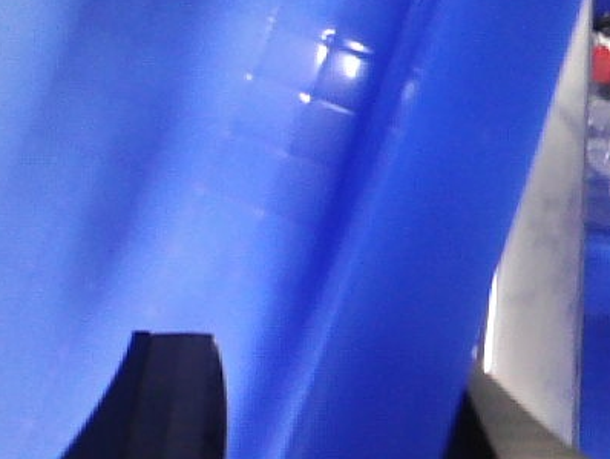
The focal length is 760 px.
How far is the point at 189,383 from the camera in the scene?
0.10 m

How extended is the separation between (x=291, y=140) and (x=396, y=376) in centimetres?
18.9

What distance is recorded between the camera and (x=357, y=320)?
0.268 feet

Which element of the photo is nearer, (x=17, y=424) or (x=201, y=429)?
(x=201, y=429)

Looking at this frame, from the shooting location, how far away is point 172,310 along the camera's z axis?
0.25 m

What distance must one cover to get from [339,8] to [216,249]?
0.10m

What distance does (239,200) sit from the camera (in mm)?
258

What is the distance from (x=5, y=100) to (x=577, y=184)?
0.806ft

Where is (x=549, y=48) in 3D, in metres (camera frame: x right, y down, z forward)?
(0.030, -0.022, 0.094)

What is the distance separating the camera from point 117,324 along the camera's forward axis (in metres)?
0.25

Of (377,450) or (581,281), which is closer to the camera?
(377,450)

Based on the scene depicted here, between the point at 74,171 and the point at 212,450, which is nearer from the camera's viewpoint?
the point at 212,450

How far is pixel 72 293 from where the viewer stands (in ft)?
0.81

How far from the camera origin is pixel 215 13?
0.887ft

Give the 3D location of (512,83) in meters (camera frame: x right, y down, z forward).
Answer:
(0.025, -0.018, 0.092)

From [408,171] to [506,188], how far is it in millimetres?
11

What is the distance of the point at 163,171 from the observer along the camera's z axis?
0.26 m
